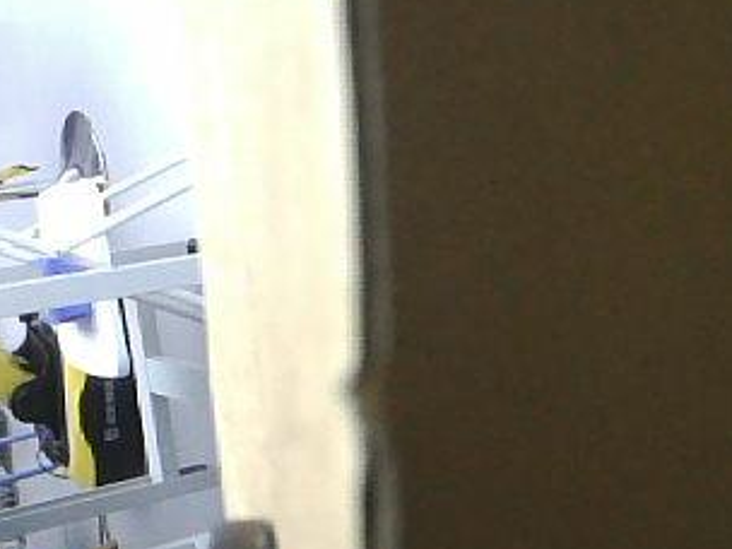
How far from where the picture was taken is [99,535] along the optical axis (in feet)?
9.93

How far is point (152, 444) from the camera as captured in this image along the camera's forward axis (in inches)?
105.68

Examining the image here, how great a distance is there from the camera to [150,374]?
2.50 m

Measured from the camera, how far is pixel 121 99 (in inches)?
110.25

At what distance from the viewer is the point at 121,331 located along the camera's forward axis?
8.647ft
